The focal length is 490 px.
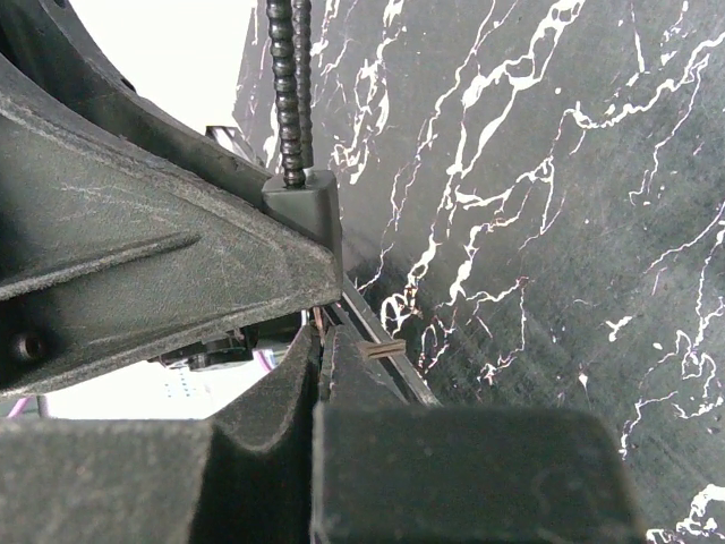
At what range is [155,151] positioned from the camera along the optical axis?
142mm

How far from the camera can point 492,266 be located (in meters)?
0.302

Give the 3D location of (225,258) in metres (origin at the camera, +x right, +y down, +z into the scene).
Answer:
(-0.032, -0.003, 0.114)

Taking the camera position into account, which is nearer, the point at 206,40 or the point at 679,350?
the point at 679,350

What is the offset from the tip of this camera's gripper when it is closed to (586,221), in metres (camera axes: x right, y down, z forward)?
(0.125, -0.045, 0.103)

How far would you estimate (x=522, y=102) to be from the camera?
0.906ft

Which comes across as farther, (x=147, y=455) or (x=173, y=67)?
(x=173, y=67)

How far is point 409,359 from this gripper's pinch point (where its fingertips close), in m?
0.232

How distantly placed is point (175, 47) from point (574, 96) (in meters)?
0.485

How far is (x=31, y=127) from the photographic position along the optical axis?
0.094 m

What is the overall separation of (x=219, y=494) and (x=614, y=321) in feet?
0.809

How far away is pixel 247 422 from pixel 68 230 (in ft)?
0.219

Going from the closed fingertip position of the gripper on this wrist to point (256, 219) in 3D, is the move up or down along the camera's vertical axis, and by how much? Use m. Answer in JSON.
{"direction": "up", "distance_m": 0.031}

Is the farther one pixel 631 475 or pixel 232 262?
pixel 631 475

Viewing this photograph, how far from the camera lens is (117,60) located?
0.551m

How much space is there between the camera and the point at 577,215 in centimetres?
25.6

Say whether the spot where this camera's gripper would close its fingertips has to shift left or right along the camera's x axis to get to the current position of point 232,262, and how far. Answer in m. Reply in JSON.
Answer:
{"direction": "left", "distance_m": 0.019}

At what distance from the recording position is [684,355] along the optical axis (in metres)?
0.219

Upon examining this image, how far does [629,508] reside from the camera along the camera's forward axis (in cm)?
3.0

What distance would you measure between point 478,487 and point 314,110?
45.6 centimetres

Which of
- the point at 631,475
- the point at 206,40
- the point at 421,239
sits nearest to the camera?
the point at 631,475

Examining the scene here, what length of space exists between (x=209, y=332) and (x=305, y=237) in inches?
1.28

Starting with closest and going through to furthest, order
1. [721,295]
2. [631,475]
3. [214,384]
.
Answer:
1. [721,295]
2. [631,475]
3. [214,384]

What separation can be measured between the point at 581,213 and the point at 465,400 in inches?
5.68

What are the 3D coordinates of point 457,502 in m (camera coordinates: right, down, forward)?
(0.006, 0.014, 0.030)

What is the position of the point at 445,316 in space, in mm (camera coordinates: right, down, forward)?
(57, 31, 337)

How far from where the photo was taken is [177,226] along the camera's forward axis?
11.0 cm
